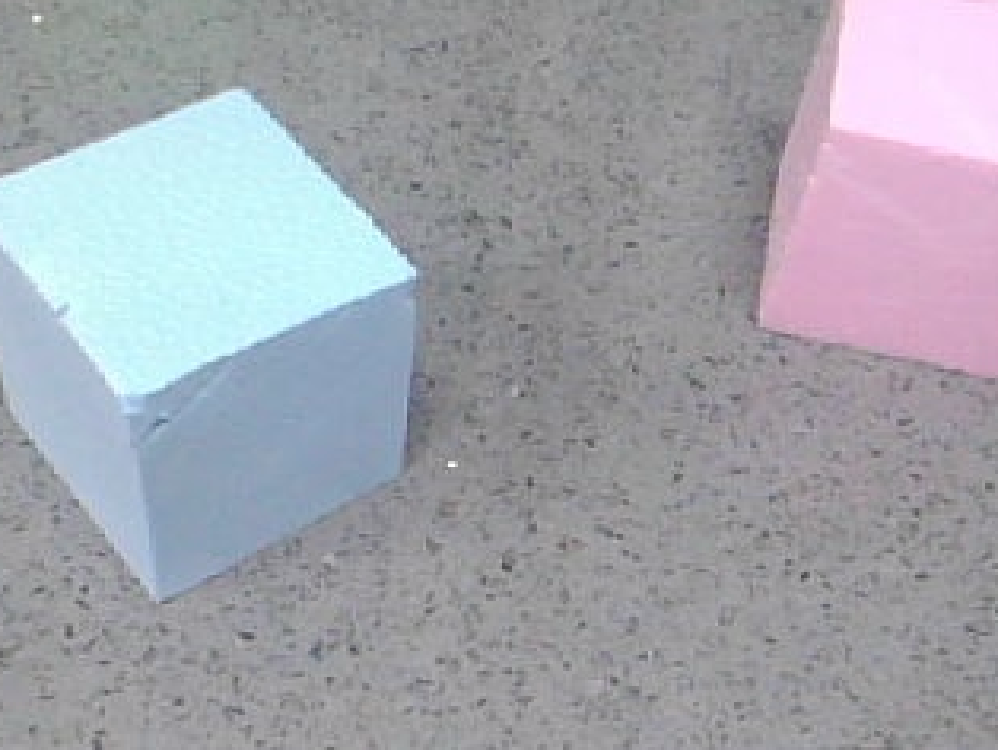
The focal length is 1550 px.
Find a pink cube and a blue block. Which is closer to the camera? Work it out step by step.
Pink cube: pixel (951, 166), depth ≈ 32.3 cm
Blue block: pixel (198, 303), depth ≈ 27.1 cm
Compare the depths: 27.1 < 32.3
Closer to the camera: blue block
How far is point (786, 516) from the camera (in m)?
0.337
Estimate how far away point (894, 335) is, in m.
0.363
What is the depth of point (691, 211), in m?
0.390
